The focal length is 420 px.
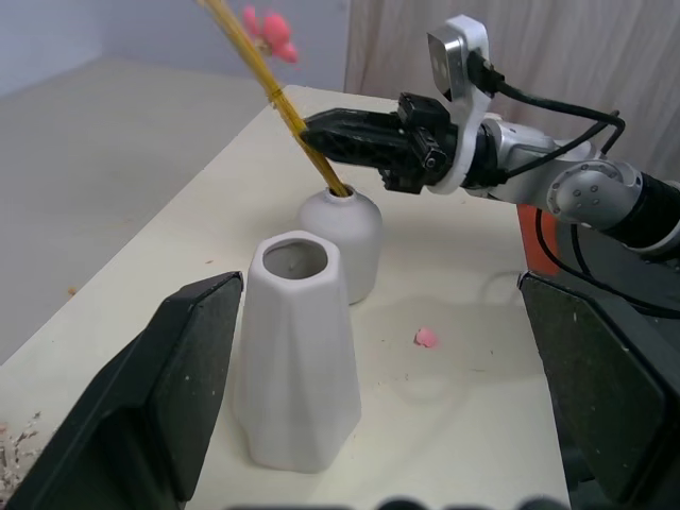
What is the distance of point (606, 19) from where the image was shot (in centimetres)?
108.8

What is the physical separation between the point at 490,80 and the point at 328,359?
0.188 metres

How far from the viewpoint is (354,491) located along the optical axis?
9.89 inches

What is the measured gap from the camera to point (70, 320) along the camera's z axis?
34.3 cm

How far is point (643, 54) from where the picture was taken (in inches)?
44.18

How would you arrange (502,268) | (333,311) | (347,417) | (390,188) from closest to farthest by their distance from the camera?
(333,311) → (347,417) → (390,188) → (502,268)

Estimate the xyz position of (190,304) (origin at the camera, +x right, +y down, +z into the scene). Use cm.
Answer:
(-2.8, 0.9, 7.7)

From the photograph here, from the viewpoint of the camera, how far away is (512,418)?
0.296 m

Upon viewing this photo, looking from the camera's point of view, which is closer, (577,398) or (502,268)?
(577,398)

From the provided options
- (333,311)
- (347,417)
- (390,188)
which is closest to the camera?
(333,311)

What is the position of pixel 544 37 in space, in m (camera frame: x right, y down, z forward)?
(0.574, -0.621, 1.157)

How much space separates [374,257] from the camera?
0.336m

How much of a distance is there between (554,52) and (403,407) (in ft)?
4.116

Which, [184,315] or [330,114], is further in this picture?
[330,114]

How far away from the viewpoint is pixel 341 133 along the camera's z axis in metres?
0.279

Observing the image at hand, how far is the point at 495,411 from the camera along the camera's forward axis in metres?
0.300

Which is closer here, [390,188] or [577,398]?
[577,398]

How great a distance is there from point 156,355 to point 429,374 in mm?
284

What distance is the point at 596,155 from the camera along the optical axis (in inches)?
11.92

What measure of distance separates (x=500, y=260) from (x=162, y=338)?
1.362 ft

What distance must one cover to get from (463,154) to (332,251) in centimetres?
13.8

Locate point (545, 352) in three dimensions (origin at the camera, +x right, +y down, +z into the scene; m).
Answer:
(0.046, 0.021, 0.093)

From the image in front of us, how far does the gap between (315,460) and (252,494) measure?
5.0 centimetres
